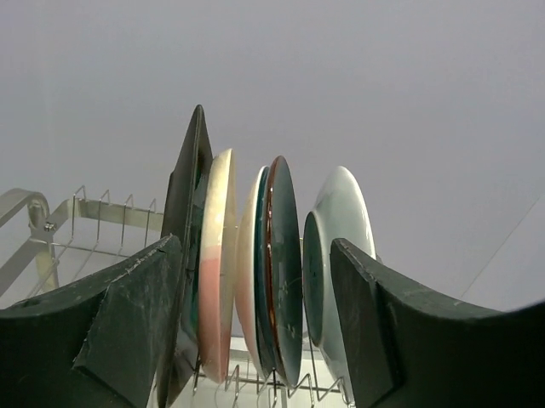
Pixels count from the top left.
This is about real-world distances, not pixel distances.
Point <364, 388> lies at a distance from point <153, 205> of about 19 inches.
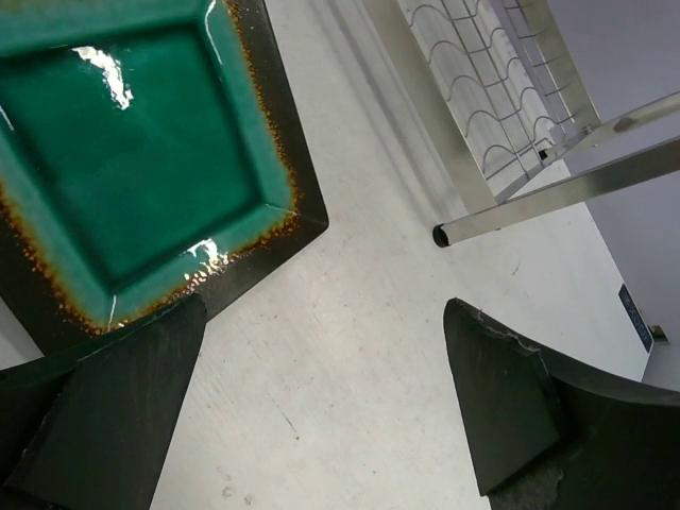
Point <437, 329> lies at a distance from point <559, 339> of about 8 inches.
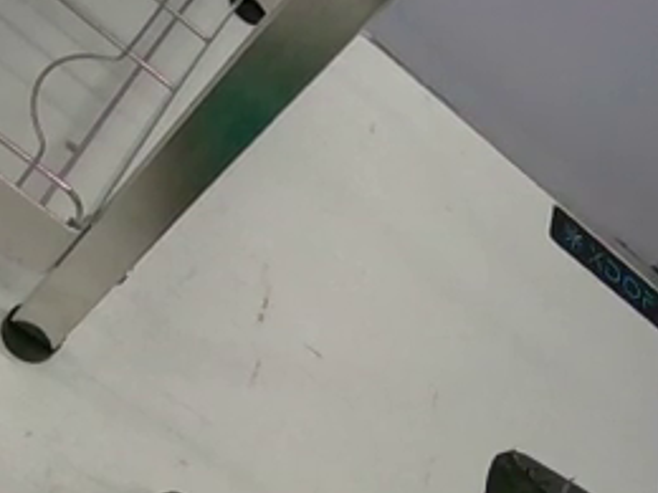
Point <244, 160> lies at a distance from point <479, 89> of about 9 inches.
